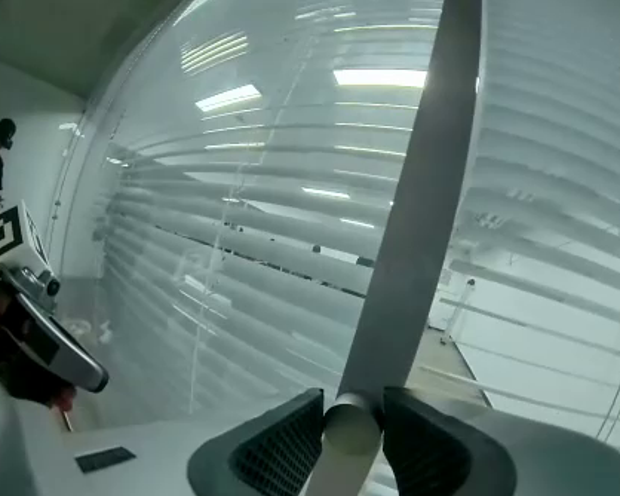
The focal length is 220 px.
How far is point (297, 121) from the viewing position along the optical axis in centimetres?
18.2

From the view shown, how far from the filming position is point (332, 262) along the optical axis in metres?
0.15

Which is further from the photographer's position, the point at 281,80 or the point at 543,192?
the point at 281,80

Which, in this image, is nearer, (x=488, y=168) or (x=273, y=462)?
(x=273, y=462)

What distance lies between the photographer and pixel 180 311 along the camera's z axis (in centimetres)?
22.5

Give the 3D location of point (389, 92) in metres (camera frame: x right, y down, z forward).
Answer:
(0.054, -0.118, 0.146)

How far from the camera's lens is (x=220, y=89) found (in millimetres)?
247

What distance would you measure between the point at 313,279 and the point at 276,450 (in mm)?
105

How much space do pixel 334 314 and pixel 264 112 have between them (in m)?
0.19

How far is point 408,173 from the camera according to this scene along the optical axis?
0.340ft

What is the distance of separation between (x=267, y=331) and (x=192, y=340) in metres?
0.10

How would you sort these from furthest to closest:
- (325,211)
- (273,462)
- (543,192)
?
1. (325,211)
2. (543,192)
3. (273,462)

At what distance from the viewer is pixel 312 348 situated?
5.90 inches

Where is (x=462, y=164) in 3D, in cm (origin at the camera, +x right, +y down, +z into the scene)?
(7.5, -4.6, 9.6)

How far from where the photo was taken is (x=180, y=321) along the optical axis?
0.736ft

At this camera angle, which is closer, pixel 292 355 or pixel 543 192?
pixel 543 192

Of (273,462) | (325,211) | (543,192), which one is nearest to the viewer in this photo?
(273,462)

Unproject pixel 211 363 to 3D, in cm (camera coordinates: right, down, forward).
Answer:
(-9.9, 10.7, 19.7)

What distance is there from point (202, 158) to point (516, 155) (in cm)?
27.8

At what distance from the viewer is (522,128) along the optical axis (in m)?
0.09

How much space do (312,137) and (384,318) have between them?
146mm

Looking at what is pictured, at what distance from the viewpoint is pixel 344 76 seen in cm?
16.7

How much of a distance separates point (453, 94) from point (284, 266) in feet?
0.52
